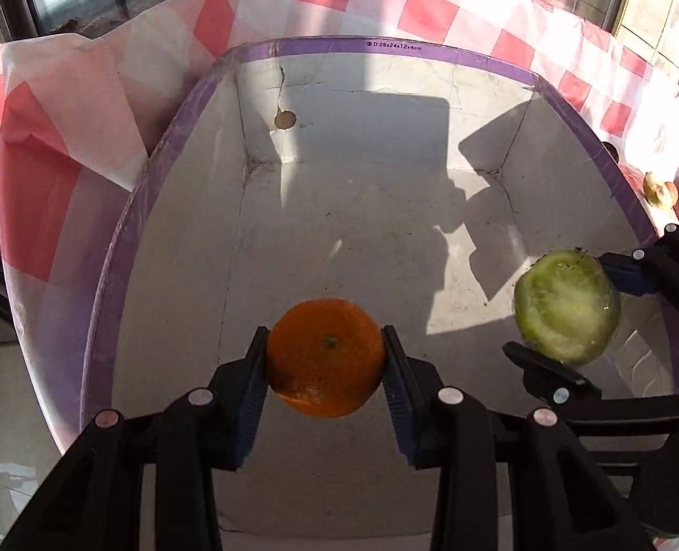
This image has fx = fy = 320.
[INFO] closer: point (119, 397) or point (449, 91): point (119, 397)
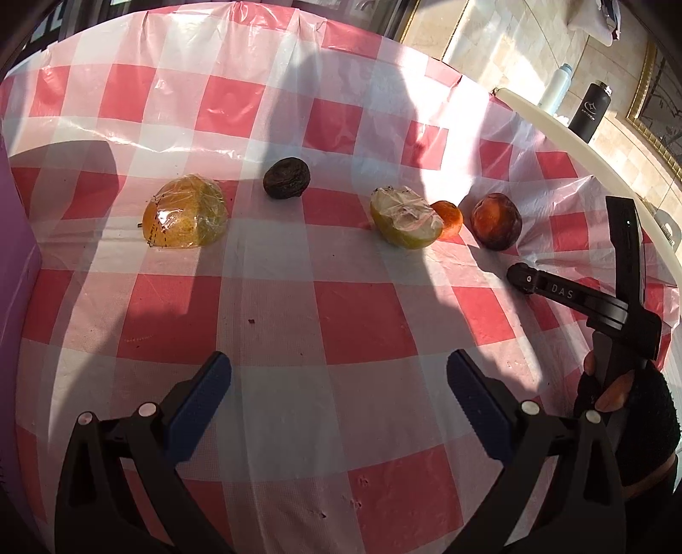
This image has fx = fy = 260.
[INFO] closer: point (518, 146) or point (223, 347): point (223, 347)
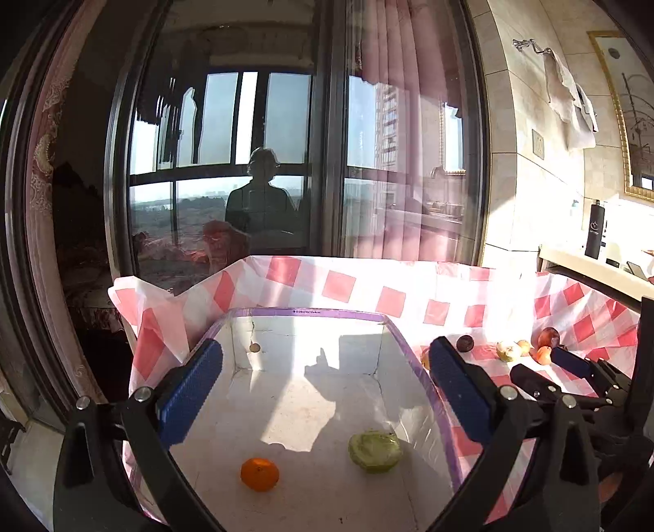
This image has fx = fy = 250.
[INFO] closer: point (538, 221) or point (338, 381): point (338, 381)
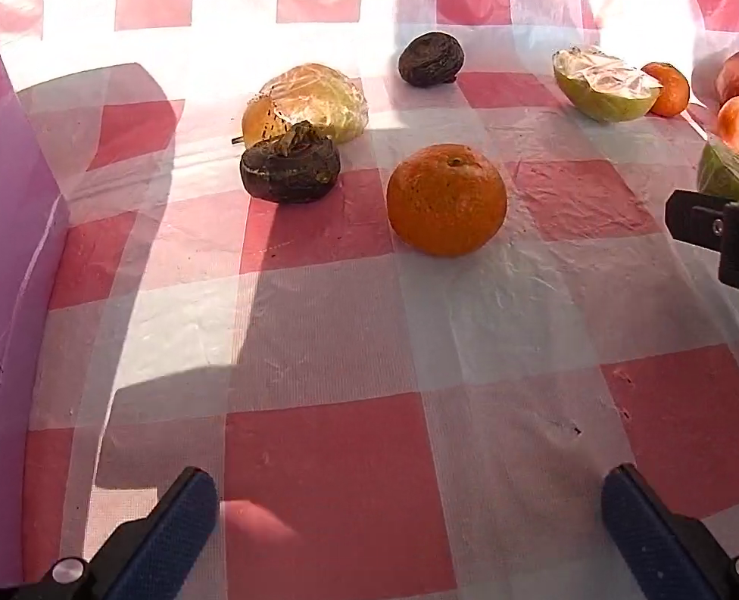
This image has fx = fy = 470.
[INFO] closer: point (295, 469) or point (381, 301): point (295, 469)
